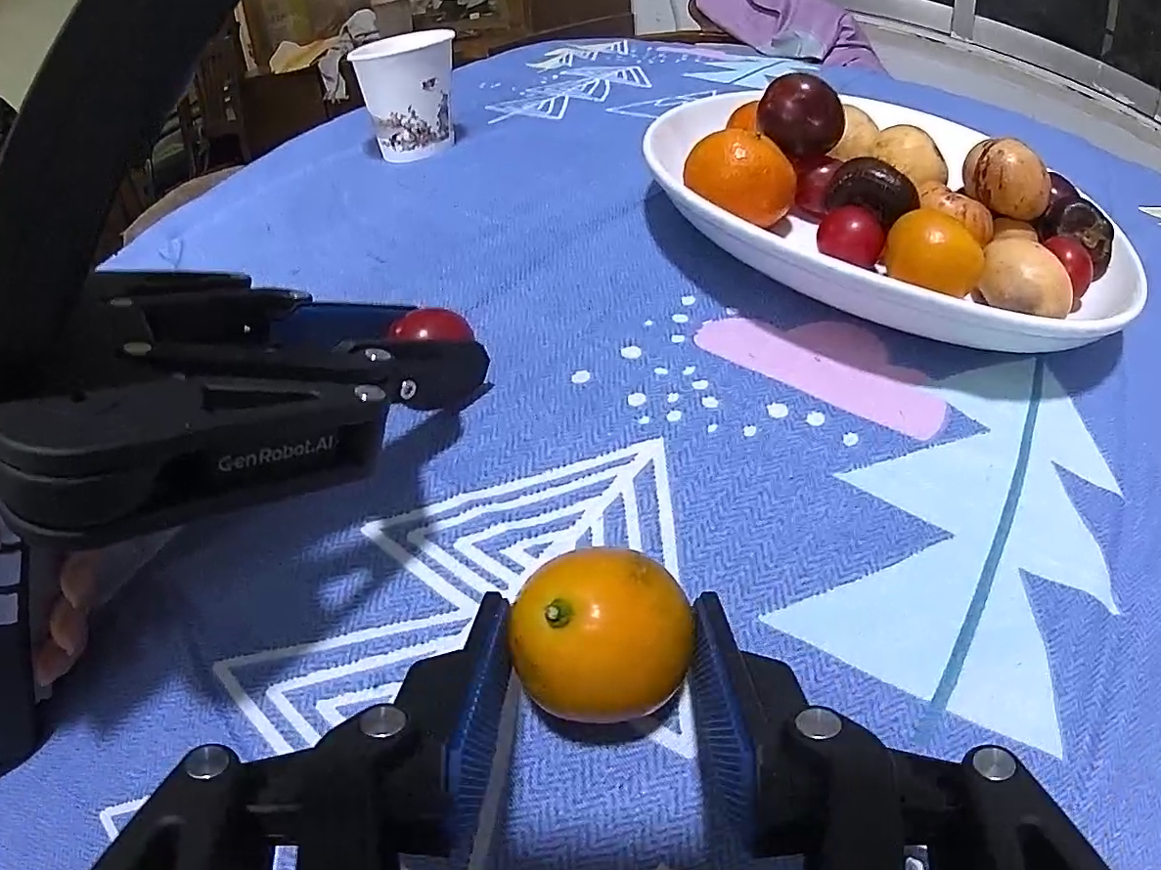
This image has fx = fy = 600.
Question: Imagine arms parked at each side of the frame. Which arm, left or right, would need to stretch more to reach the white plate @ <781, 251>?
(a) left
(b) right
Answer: a

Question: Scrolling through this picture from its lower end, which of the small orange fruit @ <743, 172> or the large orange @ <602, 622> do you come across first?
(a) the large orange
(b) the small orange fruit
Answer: a

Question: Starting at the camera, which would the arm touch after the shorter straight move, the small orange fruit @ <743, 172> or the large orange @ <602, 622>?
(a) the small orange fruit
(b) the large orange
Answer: b

